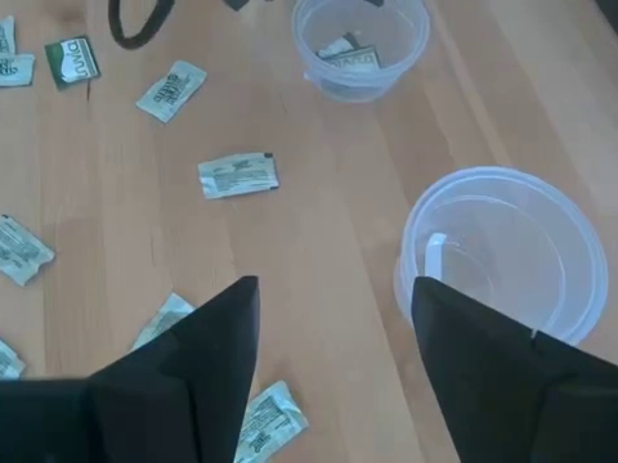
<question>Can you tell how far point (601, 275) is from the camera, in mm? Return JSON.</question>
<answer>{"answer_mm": 224}</answer>
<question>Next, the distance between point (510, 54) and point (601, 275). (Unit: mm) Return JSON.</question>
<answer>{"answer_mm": 245}</answer>
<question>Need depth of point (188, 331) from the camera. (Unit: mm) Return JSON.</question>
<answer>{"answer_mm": 73}</answer>
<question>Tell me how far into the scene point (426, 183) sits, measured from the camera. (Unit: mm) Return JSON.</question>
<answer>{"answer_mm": 337}</answer>
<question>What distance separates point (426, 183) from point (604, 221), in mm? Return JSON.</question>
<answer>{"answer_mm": 137}</answer>
